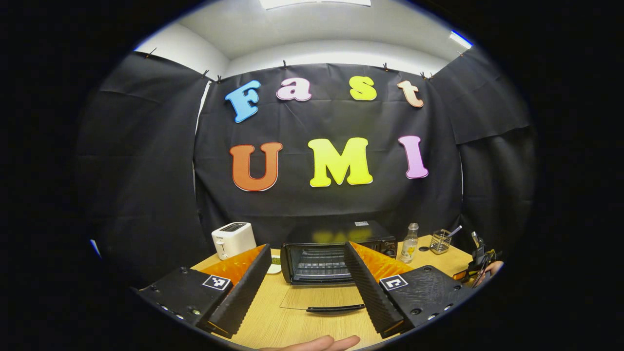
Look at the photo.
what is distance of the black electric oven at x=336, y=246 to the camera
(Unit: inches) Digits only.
14.3

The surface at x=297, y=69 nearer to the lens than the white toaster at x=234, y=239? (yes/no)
No.

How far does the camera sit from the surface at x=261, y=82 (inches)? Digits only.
32.7

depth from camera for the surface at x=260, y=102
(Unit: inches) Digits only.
32.7

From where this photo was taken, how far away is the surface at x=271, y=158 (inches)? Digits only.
32.2

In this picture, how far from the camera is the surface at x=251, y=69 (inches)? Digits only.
33.6

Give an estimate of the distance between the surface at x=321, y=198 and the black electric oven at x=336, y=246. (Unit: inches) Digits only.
17.2

